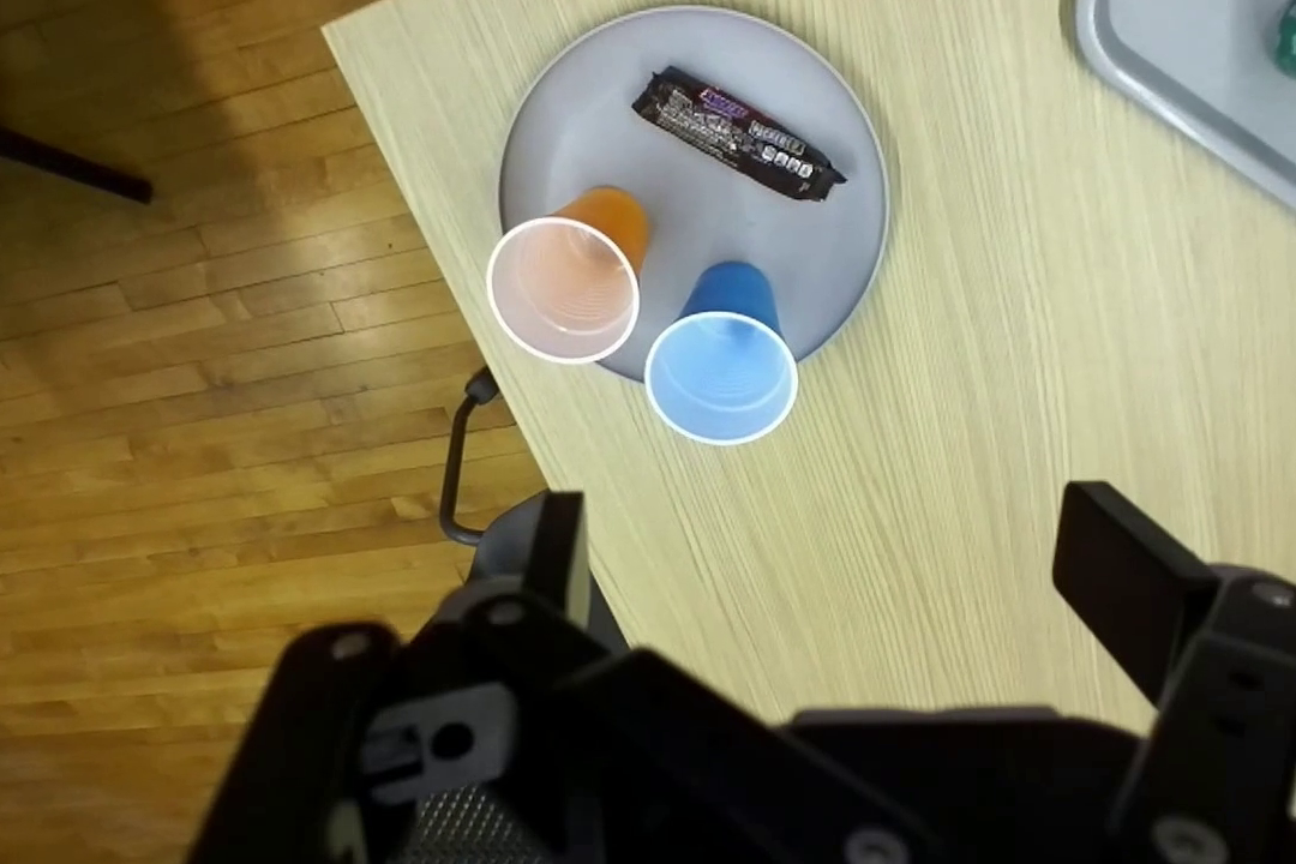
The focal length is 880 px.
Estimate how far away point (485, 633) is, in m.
0.112
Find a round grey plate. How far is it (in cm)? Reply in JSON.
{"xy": [825, 270], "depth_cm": 60.6}
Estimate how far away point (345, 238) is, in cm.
161.2
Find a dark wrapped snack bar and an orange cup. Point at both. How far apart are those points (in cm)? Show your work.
Dark wrapped snack bar: at (737, 131), depth ≈ 55.9 cm
Orange cup: at (563, 289), depth ≈ 58.7 cm
Difference across the image ≈ 14.9 cm
Depth difference = 58.7 - 55.9 = 2.8 cm
Total distance = √(difference across the image² + depth difference²) = √(14.9² + 2.8²) = 15.2 cm
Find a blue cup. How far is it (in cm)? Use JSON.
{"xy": [723, 378], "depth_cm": 61.6}
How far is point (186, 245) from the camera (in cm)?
167.2
